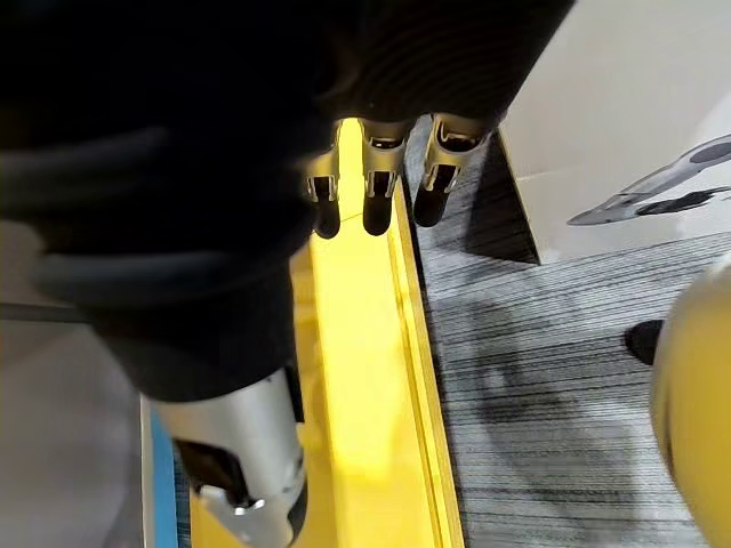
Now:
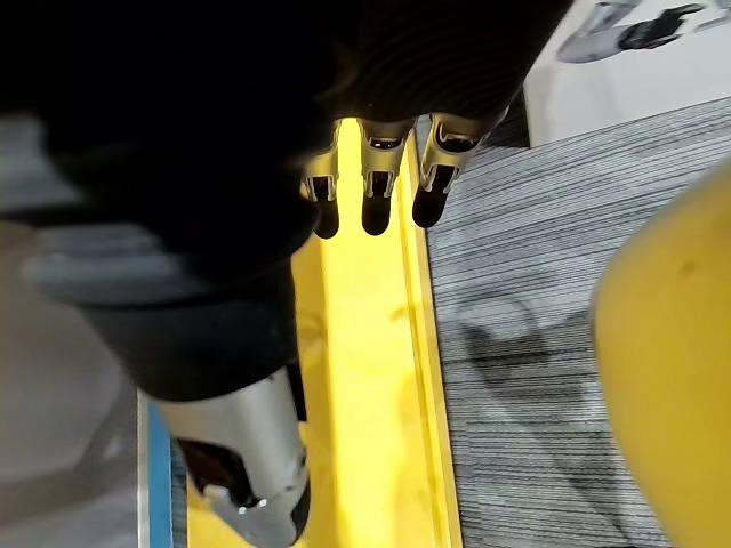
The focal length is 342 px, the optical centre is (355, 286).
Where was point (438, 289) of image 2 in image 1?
[452, 406]
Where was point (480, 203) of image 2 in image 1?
[492, 318]
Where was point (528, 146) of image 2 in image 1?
[540, 263]
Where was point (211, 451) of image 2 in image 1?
on the gripper
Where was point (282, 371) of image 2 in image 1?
on the gripper
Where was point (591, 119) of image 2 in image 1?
[608, 249]
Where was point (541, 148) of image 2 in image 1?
[555, 267]
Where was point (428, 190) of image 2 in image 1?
on the gripper
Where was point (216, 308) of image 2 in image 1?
on the gripper
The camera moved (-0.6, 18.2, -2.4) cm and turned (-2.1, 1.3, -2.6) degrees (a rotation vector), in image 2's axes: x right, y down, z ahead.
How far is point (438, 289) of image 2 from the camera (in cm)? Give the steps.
Same point in image 1: (452, 406)
Lens distortion: small
Without the rotation = (452, 406) rotated by (2.1, -1.3, 2.6) degrees = (437, 395)
Disparity in y = 395 - 289 = 106 px
Pixels from centre = 395 - 286 = 109 px
Depth = (focal length * move down - pixels from centre * move ahead) / disparity = (342 * 18.2 - 109 * (-2.4)) / 106 = (6224.4 - (-261.6)) / 106 = 6486 / 106 = 61.2 cm
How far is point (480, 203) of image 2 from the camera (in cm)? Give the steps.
Same point in image 1: (492, 318)
Lens distortion: small
Without the rotation = (492, 318) rotated by (2.1, -1.3, 2.6) degrees = (481, 311)
Disparity in y = 311 - 203 = 108 px
Pixels from centre = 311 - 286 = 25 px
Depth = (focal length * move down - pixels from centre * move ahead) / disparity = (342 * 18.2 - 25 * (-2.4)) / 108 = (6224.4 - (-60)) / 108 = 6284.4 / 108 = 58.2 cm
